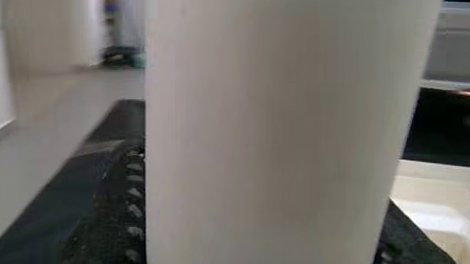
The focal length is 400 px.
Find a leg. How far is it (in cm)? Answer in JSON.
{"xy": [290, 120], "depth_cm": 5.0}
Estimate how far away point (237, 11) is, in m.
0.050
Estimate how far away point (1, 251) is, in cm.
34.9
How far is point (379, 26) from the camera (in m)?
0.051
